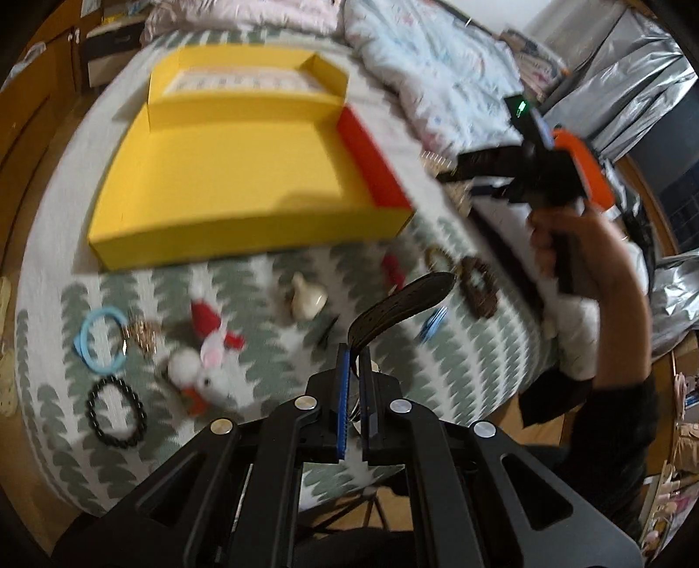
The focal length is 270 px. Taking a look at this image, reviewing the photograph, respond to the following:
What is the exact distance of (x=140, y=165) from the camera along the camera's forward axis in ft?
0.82

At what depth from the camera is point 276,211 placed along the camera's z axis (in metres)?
0.21

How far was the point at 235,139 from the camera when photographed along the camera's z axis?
1.052 ft

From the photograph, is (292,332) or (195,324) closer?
(195,324)

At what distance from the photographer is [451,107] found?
19.31 inches

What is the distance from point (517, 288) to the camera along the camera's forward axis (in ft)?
1.42

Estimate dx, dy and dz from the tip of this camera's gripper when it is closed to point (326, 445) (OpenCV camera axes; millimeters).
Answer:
(-7, 9, -67)

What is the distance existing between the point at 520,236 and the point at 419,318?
0.818 ft

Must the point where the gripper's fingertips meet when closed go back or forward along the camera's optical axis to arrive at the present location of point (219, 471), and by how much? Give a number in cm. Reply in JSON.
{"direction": "back", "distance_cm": 8.4}

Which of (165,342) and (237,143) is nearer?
(165,342)

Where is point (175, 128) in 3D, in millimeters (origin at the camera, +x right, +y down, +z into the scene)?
(-265, -236, 293)

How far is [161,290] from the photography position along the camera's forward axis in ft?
0.71

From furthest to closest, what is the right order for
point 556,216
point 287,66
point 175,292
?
1. point 287,66
2. point 175,292
3. point 556,216

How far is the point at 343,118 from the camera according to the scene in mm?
385

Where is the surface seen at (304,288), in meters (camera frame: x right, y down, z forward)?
(-0.043, 0.003, 0.243)

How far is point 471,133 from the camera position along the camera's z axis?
514 millimetres

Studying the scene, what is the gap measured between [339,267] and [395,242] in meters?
0.09

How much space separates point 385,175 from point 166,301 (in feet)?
0.93

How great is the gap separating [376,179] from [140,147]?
1.107 ft

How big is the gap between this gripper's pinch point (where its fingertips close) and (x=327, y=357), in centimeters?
13.0

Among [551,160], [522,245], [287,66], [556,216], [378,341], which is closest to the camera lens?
[551,160]

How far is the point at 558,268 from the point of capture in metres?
0.19

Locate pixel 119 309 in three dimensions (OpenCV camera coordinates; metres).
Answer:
(-0.221, 0.024, 0.186)

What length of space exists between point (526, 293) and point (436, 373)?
289 millimetres

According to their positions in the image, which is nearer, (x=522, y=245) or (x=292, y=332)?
(x=292, y=332)

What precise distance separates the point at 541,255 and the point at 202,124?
46.7 centimetres

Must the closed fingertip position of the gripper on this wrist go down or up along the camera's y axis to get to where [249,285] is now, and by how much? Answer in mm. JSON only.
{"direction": "up", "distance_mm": 34}
